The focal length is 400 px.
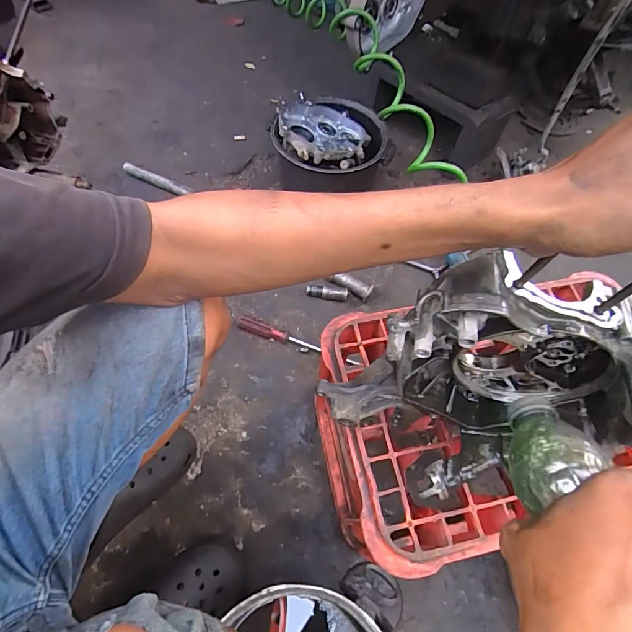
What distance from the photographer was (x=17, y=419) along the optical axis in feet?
1.100

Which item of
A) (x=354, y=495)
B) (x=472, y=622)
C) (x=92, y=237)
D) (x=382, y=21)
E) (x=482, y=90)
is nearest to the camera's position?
(x=92, y=237)

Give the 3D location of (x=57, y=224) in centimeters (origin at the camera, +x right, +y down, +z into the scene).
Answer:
(-14.5, -5.1, 22.3)

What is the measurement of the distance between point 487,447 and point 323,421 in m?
0.307

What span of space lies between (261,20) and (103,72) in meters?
0.483

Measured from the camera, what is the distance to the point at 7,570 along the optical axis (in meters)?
0.364

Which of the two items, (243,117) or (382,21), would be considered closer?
(382,21)

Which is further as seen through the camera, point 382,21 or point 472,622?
point 382,21

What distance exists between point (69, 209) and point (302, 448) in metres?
0.522

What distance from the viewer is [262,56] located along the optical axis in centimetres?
116.5

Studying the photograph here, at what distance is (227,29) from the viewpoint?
122.1 cm

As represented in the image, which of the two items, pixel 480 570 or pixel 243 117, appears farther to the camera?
pixel 243 117

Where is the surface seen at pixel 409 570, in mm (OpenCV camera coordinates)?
(88, 239, 372)

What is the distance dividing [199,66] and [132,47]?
26.7 cm

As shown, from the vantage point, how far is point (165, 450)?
23.81 inches

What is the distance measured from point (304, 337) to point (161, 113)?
2.434 ft

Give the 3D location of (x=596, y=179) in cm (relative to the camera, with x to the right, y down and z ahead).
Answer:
(13.4, -6.5, 18.9)

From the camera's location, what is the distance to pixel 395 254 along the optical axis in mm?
254

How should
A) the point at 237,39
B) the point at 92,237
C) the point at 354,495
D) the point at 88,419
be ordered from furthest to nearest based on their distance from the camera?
the point at 237,39
the point at 354,495
the point at 88,419
the point at 92,237

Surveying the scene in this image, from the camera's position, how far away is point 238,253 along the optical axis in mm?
270

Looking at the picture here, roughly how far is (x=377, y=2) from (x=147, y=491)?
811 mm

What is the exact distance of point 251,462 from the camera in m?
0.641

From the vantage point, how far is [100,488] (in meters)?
0.369
